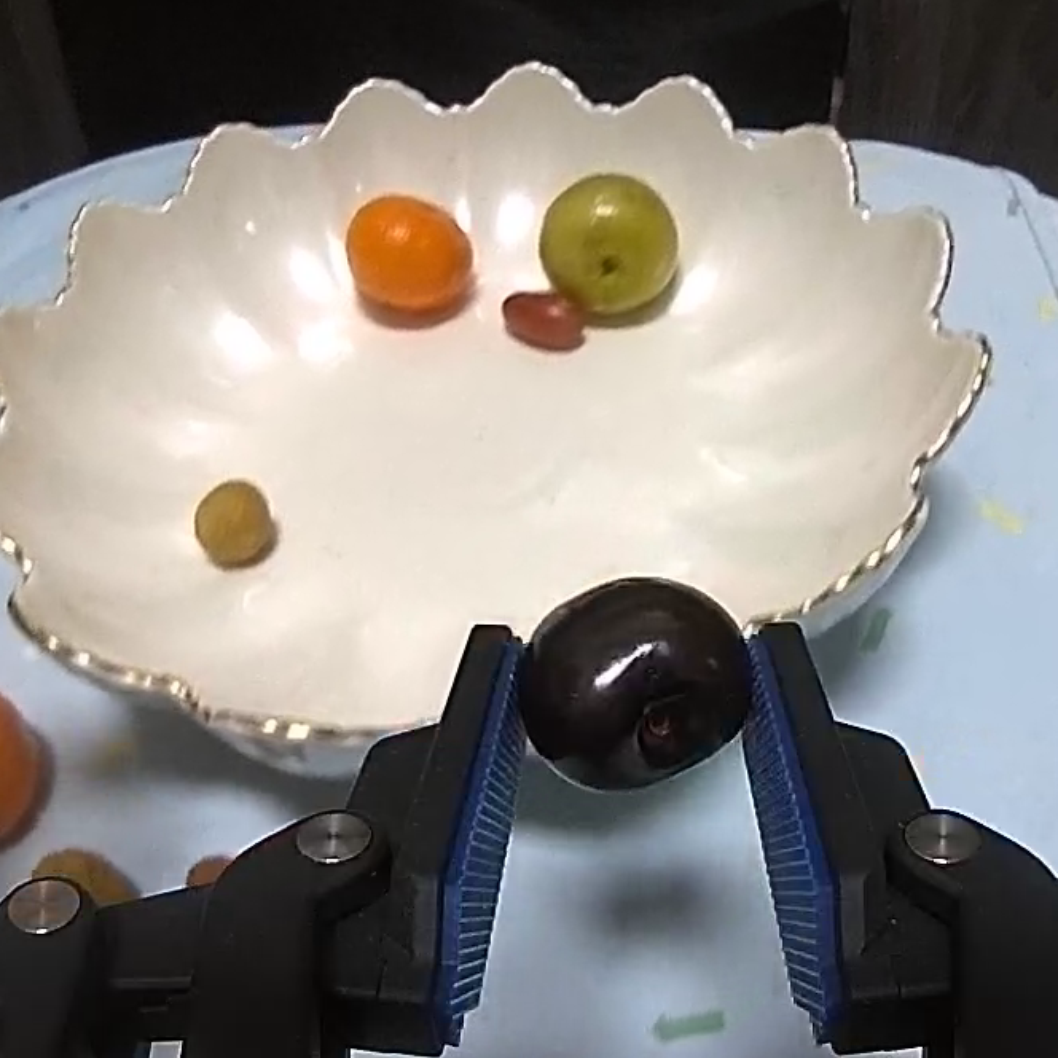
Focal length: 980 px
Suppose the glossy dark plum doesn't move. Would the green fruit at (x=609, y=249) have to travel farther from the camera or closer to the camera to reach it?

Closer

Which way across the photo must the red date be dragged so that it reaches the small yellowish fruit at (x=235, y=521)? Answer right or left.

Left

Getting the green fruit at (x=609, y=249) to the small yellowish fruit at (x=235, y=521) means moving it which way on screen, right or left?

Left

Which direction, right or left, would a robot push the glossy dark plum to get it to the small yellowish fruit at (x=235, y=521)?

Left

